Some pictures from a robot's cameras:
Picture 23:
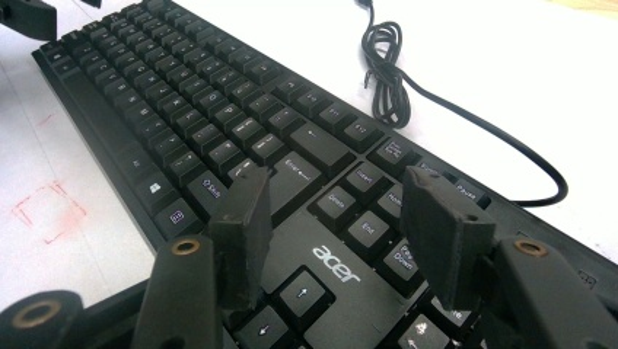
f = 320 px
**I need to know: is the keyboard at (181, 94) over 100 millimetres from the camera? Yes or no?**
yes

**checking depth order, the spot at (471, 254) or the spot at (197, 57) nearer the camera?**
the spot at (471, 254)

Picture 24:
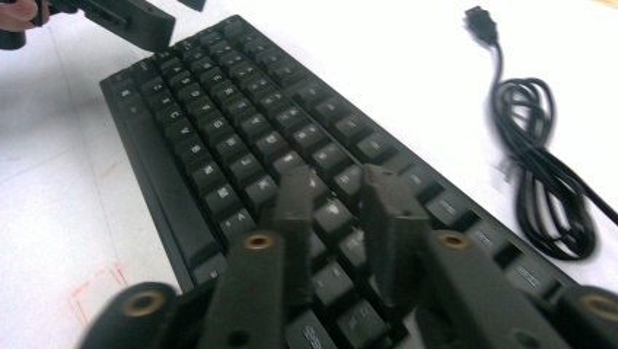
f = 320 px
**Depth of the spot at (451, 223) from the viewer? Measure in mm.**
approx. 133 millimetres

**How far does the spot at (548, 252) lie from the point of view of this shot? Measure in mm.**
approx. 136 millimetres

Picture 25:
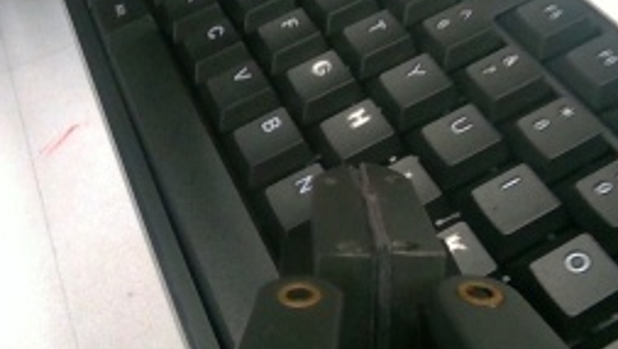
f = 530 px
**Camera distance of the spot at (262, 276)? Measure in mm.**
approx. 108 millimetres

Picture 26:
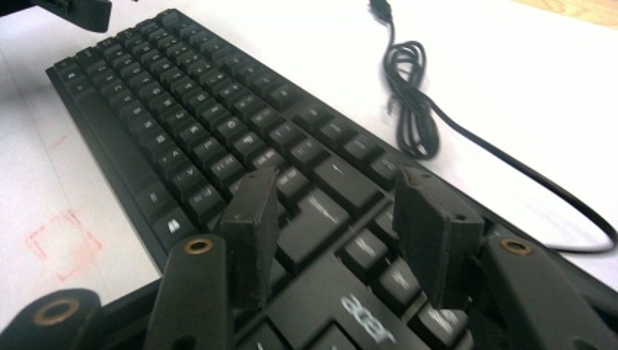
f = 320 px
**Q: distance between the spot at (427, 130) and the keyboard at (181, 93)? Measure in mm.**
approx. 161 millimetres

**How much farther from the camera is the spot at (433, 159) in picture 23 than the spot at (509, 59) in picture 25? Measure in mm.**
25 millimetres

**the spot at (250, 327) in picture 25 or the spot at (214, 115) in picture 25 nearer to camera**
the spot at (250, 327) in picture 25

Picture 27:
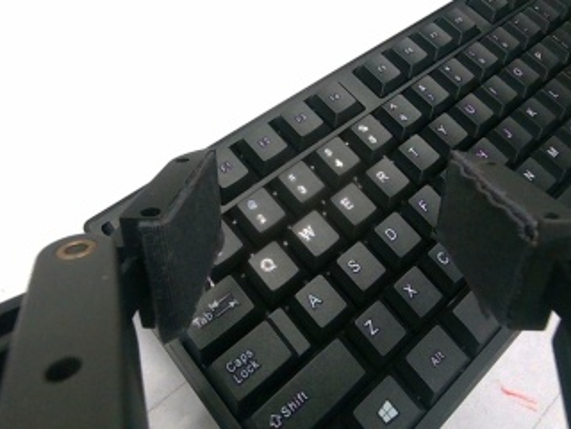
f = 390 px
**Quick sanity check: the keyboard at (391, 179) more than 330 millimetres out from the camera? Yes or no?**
no

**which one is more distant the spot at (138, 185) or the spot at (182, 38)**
the spot at (182, 38)

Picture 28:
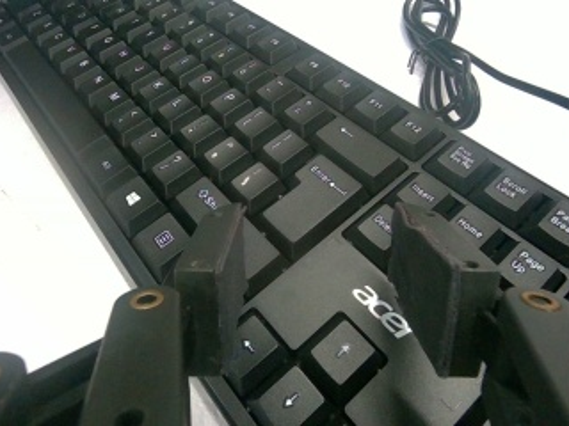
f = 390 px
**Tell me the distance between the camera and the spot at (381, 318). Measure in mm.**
approx. 115 millimetres

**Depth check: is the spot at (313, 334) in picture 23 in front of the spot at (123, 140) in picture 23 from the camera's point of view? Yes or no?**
yes

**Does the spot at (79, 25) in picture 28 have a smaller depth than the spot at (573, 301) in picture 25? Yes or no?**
no

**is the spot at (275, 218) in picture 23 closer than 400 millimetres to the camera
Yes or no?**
yes

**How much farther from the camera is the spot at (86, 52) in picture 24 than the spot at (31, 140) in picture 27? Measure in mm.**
133 millimetres

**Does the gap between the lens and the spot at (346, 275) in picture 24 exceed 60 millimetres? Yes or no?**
yes

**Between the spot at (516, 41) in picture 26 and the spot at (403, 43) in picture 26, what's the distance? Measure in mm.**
approx. 96 millimetres

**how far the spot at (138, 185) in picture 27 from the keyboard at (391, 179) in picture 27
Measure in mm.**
approx. 103 millimetres

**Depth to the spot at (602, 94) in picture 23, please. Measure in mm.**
approx. 203 millimetres

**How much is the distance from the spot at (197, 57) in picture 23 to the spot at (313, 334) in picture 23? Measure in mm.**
approx. 201 millimetres

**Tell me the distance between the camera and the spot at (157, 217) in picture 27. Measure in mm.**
approx. 77 millimetres

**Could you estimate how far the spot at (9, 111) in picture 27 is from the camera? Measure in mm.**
approx. 175 millimetres

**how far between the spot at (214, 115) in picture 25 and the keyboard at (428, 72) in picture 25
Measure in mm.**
approx. 55 millimetres

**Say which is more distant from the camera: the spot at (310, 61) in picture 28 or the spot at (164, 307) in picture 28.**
the spot at (310, 61) in picture 28

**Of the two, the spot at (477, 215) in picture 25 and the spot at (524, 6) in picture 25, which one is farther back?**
the spot at (524, 6) in picture 25

